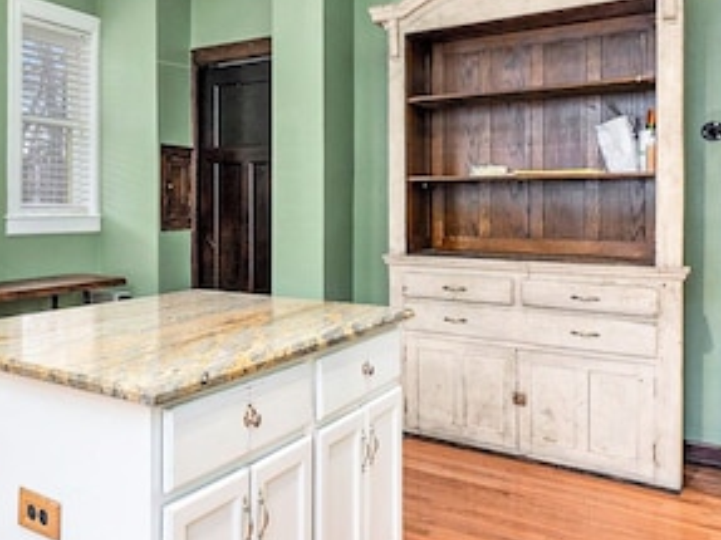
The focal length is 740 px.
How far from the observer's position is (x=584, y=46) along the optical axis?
13.2 feet

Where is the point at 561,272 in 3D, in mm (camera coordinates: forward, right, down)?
(3630, 867, 8)

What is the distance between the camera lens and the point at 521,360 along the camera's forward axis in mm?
3754

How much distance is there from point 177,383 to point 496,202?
317 centimetres

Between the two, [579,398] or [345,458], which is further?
[579,398]

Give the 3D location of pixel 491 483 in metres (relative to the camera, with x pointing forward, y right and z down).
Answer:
(3.47, 0.54, 0.94)

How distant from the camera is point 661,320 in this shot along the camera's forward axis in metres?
3.51

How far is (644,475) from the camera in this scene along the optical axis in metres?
3.56

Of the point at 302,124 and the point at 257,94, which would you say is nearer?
the point at 302,124

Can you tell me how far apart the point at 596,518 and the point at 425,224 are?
5.81 ft

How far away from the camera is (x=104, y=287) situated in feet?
14.9

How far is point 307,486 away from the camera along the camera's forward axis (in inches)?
74.2

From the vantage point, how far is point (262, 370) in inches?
65.3

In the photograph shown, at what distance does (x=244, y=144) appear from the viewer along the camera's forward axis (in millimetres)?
5245

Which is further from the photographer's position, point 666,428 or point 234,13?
point 234,13

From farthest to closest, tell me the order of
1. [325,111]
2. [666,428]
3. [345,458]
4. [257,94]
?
[257,94], [325,111], [666,428], [345,458]

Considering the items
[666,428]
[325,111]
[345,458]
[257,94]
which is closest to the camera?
[345,458]

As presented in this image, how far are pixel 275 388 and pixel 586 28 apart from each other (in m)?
3.00

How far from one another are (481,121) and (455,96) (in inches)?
15.0

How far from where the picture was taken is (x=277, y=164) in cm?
432

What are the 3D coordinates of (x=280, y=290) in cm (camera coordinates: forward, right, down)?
(434, -49, 12)

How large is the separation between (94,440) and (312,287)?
2853mm

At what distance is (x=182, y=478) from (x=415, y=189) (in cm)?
303
